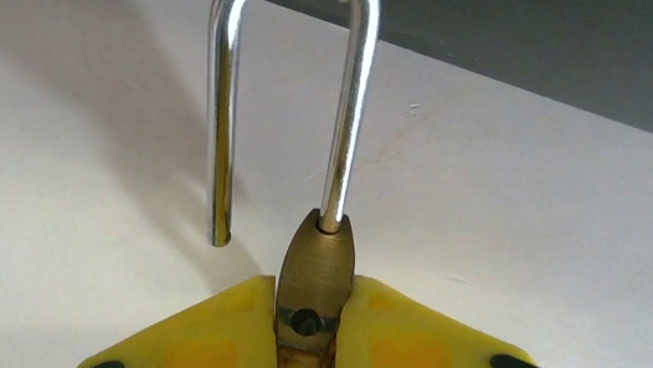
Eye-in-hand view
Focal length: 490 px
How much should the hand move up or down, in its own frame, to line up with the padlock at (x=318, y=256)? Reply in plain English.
The up/down move of the end effector in its own frame that lines it up with the padlock at (x=318, y=256) is 1.4 centimeters up.

